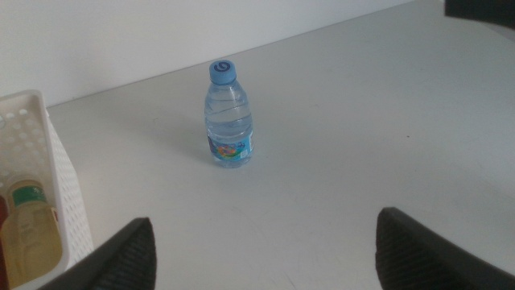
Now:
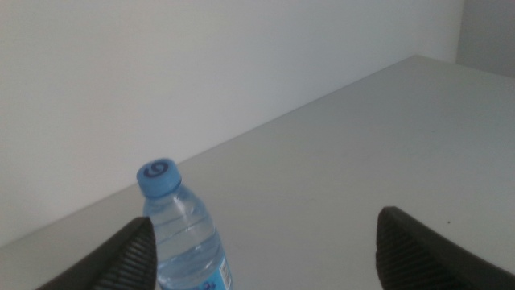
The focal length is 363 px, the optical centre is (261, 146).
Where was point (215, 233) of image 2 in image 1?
[250, 114]
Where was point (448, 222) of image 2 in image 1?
[407, 133]
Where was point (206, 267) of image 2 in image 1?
[241, 133]
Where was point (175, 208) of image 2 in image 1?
[230, 93]
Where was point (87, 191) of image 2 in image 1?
[145, 66]
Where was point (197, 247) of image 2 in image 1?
[238, 120]
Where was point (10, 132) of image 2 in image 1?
[96, 11]
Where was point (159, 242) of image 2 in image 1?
[216, 113]
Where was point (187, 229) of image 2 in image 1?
[234, 108]
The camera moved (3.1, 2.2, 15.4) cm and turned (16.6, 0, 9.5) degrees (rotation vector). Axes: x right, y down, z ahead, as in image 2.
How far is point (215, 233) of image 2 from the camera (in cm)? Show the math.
Same point in image 1: (250, 114)
Lens distortion: small
With the camera's turn undone = (250, 114) rotated by (-16.6, 0, -9.5) degrees = (253, 222)
Parallax in x = 253 - 215 = 38 px
Pixels from centre = 253 - 261 = -8 px
Depth = (focal length × move right - pixels from centre × move ahead) / parallax = (363 × 3.1 - (-8) × 15.4) / 38 = (1125.3 - (-123.2)) / 38 = 1248.5 / 38 = 32.9 cm
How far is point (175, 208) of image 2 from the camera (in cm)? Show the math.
Same point in image 1: (230, 93)
Lens distortion: small
With the camera's turn undone = (230, 93) rotated by (-16.6, 0, -9.5) degrees = (230, 204)
Parallax in x = 230 - 175 = 55 px
Pixels from centre = 230 - 261 = -31 px
Depth = (focal length × move right - pixels from centre × move ahead) / parallax = (363 × 3.1 - (-31) × 15.4) / 55 = (1125.3 - (-477.4)) / 55 = 1602.7 / 55 = 29.1 cm
